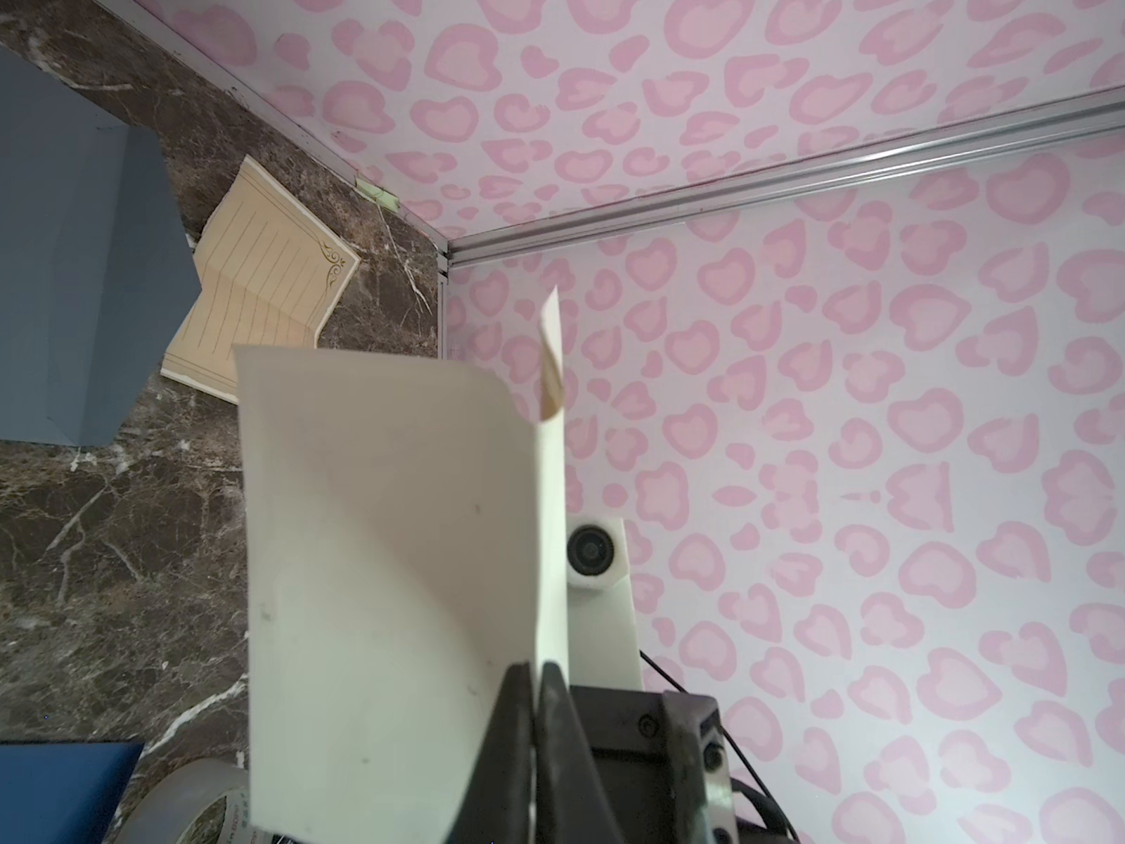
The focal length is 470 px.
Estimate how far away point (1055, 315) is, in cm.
50.0
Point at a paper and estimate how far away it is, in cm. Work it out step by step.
Position in the image: (277, 268)
Edges: (204, 390), (302, 206)
Apparent size = sqrt((302 - 204)^2 + (390 - 206)^2) = 208 px
True size: about 18.1 cm
Depth = focal length * true size / apparent size = 470 * 18.1 / 208 = 40.9 cm
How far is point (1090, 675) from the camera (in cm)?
48.3
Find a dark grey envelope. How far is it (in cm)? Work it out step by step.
Position in the image: (38, 283)
Edges: (37, 69), (37, 441)
Apparent size = 441 - 69 = 372 px
True size: about 22.0 cm
Depth = focal length * true size / apparent size = 470 * 22.0 / 372 = 27.8 cm
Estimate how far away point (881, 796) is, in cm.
54.6
